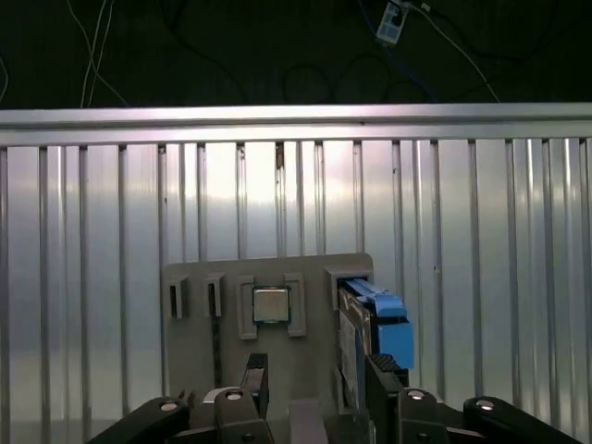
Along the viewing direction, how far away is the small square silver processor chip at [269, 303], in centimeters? 34.8
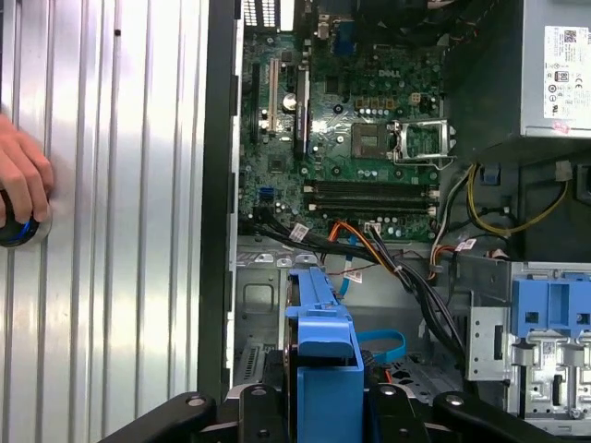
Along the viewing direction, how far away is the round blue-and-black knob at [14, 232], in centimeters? 40.7
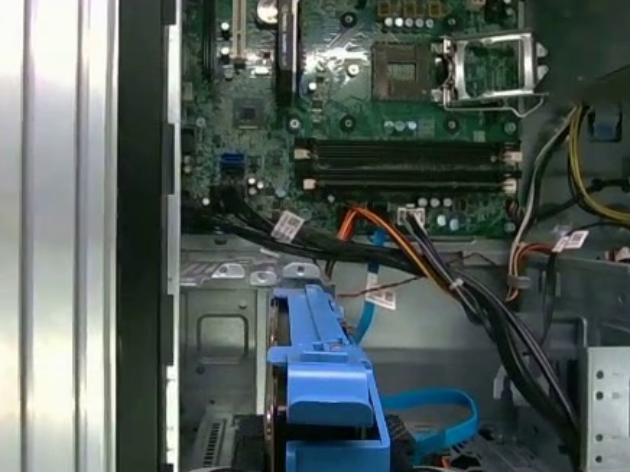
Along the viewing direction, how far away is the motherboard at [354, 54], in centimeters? 41.0
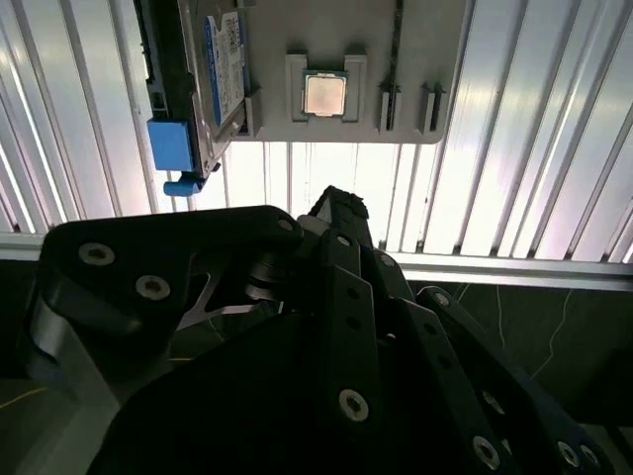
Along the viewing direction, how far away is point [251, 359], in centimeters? 7.5
